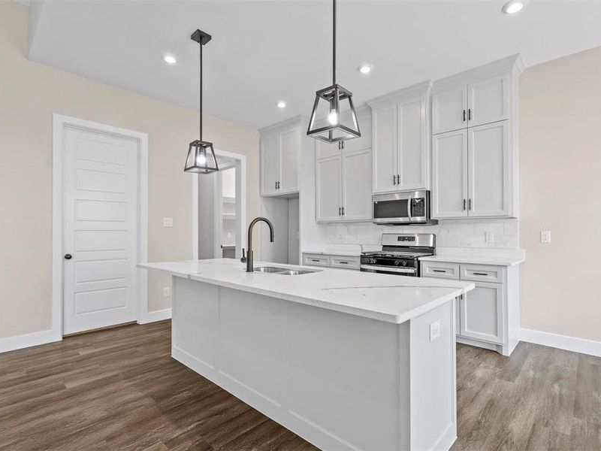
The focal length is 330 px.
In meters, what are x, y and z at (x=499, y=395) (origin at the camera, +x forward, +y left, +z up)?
(2.27, -1.37, -1.17)

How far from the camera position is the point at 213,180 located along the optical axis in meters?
6.44

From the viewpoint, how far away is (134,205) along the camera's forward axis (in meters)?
4.13

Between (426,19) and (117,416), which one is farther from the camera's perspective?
(426,19)

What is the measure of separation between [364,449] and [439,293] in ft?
2.70

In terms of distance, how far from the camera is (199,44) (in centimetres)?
300

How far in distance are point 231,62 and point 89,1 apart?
3.98ft

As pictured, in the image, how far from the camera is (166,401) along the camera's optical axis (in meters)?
2.26

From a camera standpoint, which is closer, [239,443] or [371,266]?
[239,443]

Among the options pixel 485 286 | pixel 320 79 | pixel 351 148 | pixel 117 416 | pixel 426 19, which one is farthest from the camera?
pixel 351 148

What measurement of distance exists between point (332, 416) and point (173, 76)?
3570mm

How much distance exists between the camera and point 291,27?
2.75m

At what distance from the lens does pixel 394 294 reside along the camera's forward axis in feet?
5.14

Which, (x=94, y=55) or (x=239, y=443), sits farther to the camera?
(x=94, y=55)

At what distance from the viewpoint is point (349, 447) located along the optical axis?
1.64m

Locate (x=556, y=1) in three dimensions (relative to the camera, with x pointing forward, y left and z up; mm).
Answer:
(2388, -1860, 1624)

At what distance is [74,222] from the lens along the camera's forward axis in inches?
144

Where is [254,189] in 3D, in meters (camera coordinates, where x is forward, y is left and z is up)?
(5.39, 0.74, 0.57)

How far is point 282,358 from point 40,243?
293cm

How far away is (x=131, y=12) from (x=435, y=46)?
8.36 ft

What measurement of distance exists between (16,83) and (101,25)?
1.21 meters

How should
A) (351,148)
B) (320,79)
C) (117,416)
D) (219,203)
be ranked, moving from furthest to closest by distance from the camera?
(219,203), (351,148), (320,79), (117,416)

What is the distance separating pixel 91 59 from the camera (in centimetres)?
330
